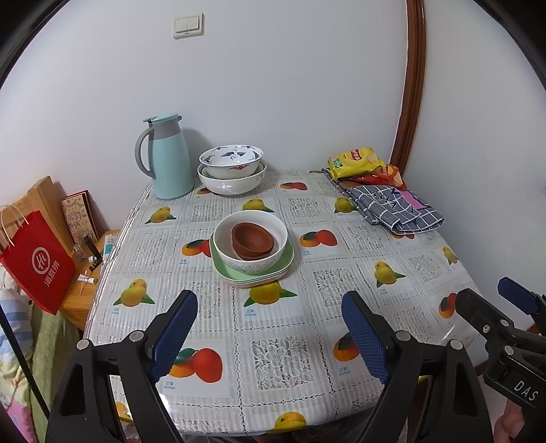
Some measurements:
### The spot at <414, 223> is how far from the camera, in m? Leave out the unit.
0.480

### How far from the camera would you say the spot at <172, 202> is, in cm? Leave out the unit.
53.7

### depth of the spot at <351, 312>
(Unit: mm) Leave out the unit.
102

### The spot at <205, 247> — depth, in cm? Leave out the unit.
41.5

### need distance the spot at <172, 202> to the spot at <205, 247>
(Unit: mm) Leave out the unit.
219

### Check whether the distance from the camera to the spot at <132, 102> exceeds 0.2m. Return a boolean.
True

